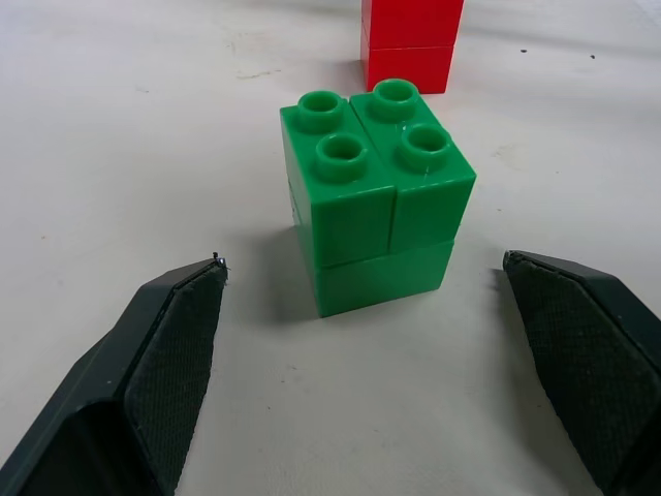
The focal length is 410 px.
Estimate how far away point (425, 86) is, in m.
0.149
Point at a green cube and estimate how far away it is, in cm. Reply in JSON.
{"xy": [378, 195], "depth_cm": 7.3}
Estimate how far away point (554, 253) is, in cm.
10.5
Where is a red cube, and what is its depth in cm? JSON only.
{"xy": [409, 42], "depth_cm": 13.8}
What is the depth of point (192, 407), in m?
0.077
